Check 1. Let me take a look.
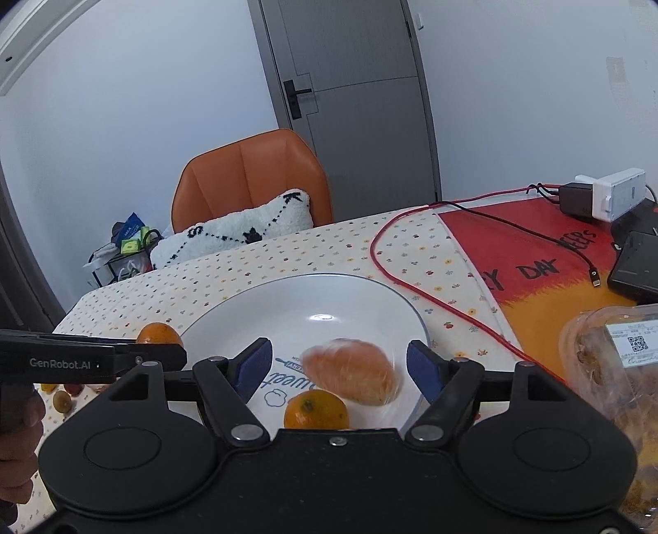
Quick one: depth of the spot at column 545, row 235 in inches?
12.0 inches

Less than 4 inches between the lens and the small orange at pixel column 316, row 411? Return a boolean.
false

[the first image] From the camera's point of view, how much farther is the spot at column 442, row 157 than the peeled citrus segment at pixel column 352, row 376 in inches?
57.3 inches

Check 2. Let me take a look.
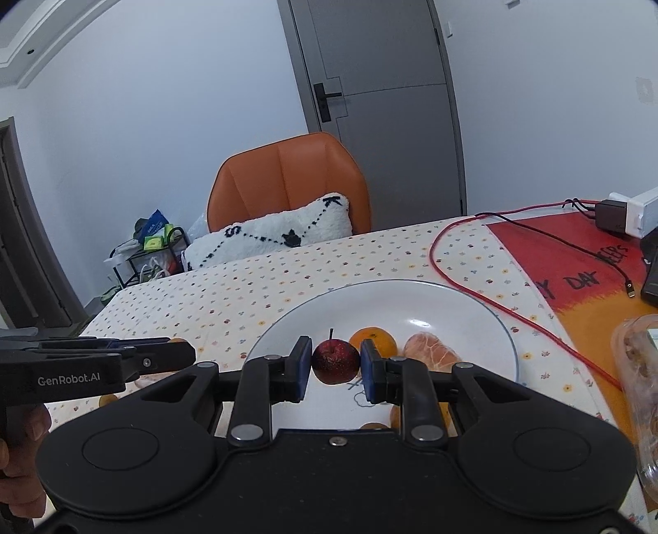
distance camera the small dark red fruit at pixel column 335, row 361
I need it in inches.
4.7 inches

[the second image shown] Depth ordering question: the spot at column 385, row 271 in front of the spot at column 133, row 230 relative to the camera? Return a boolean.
true

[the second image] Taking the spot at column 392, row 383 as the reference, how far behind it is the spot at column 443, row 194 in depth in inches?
67.4 inches

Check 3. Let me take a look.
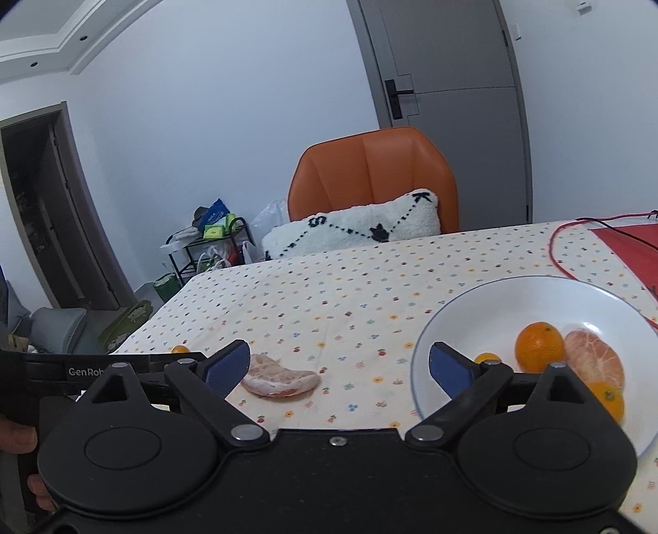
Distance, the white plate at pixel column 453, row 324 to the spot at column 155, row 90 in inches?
95.4 inches

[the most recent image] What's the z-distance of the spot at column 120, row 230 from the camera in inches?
92.5 inches

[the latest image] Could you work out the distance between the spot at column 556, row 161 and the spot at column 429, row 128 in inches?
29.0 inches

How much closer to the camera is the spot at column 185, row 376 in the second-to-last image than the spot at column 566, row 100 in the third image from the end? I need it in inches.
17.6 inches

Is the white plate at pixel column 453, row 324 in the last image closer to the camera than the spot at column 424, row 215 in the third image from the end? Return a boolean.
true

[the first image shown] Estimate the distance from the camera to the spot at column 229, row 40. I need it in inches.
53.3 inches

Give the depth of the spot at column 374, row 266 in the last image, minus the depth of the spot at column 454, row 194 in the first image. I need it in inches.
-45.4 inches

